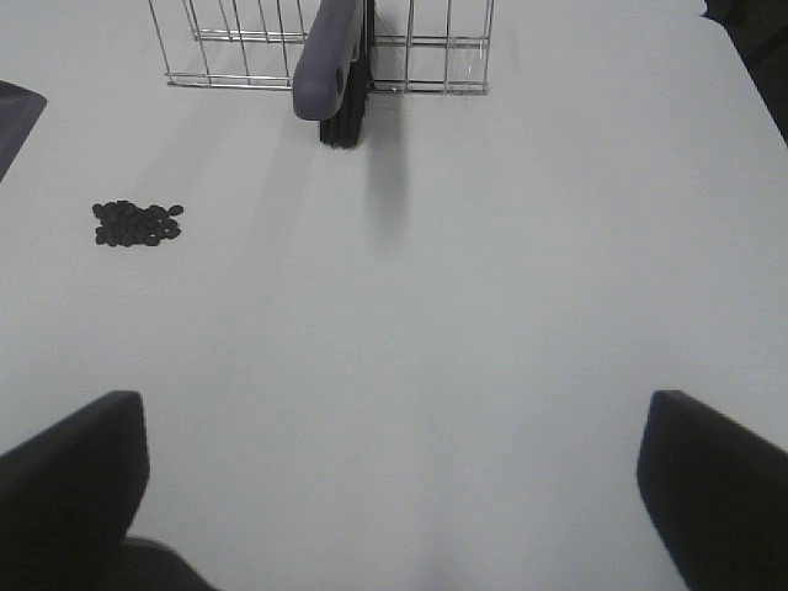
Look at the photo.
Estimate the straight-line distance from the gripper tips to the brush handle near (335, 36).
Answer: 32 cm
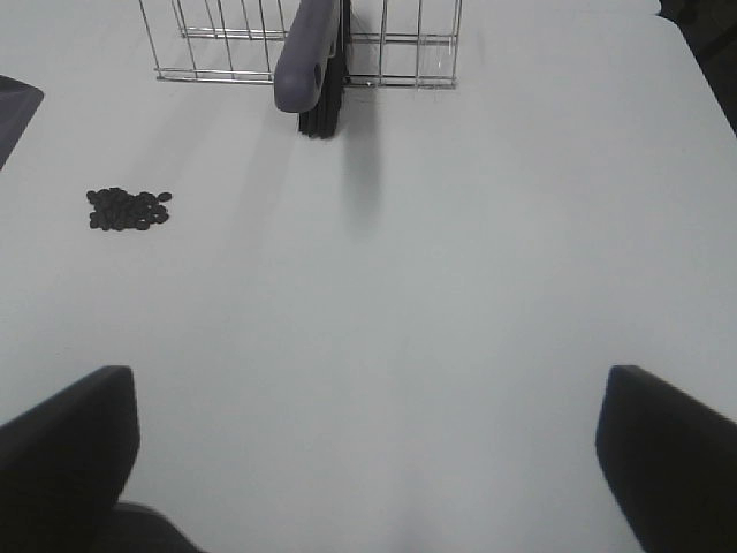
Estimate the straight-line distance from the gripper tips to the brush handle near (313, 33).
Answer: 32 cm
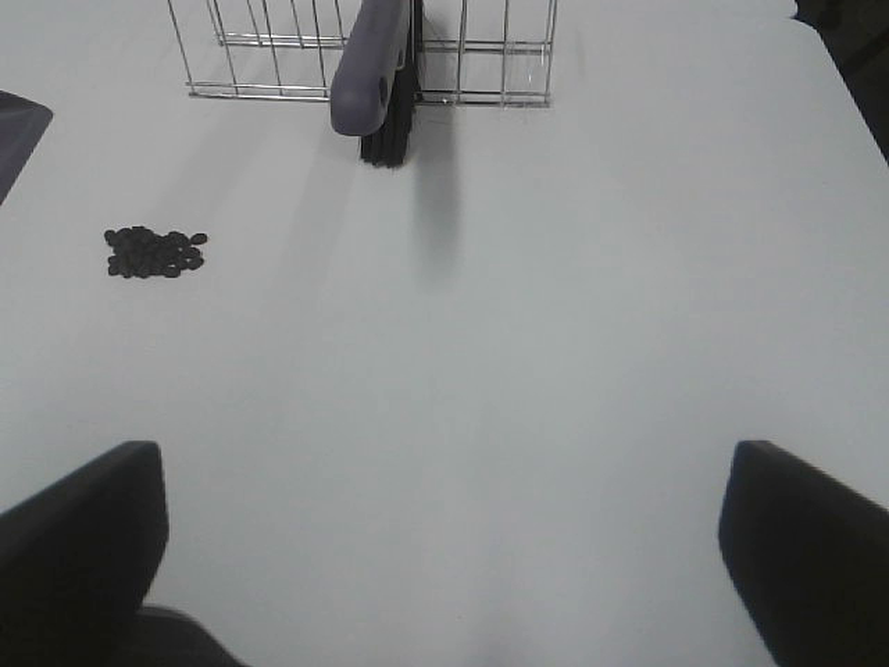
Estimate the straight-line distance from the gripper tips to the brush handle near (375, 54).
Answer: 30 cm
